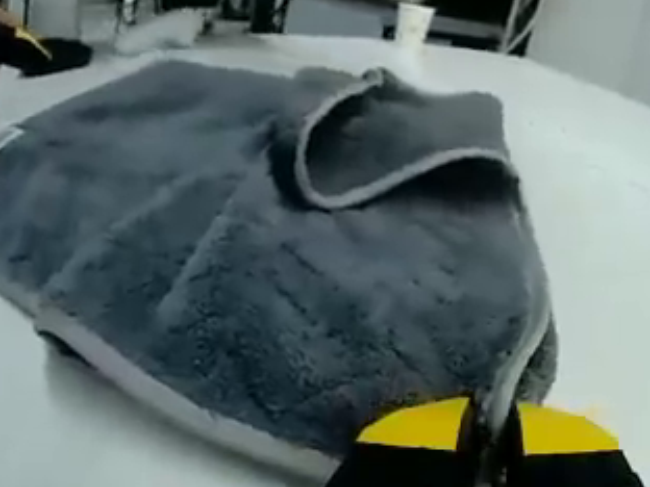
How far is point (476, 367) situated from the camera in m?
0.120

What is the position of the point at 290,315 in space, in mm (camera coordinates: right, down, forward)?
(-12, 22, 139)

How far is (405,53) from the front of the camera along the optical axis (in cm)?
70.9

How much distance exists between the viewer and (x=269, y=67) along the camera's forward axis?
0.484 metres

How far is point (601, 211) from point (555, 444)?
0.801 feet

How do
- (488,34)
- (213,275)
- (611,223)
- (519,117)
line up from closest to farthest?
(213,275) → (611,223) → (519,117) → (488,34)

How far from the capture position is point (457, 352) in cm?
12.4

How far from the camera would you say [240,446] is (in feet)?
0.370

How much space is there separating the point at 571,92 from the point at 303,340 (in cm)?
76.3

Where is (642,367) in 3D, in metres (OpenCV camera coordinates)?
(0.125, 0.056, 0.142)

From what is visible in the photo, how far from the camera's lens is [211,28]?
2.178ft

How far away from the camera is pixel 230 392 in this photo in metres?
0.121

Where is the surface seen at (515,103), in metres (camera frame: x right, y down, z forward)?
(0.241, -0.184, 0.510)

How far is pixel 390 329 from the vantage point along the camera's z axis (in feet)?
0.437

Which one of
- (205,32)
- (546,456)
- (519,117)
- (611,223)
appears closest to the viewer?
(546,456)

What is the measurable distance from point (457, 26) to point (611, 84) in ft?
3.476

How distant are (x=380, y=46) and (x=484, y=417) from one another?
0.758 m

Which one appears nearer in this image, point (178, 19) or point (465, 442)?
point (465, 442)

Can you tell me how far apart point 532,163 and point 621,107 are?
543mm

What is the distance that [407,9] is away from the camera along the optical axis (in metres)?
0.744

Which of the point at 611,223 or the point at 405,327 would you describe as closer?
the point at 405,327

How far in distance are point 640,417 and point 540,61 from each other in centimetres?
292.3

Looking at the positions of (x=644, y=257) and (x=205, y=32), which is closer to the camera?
(x=644, y=257)
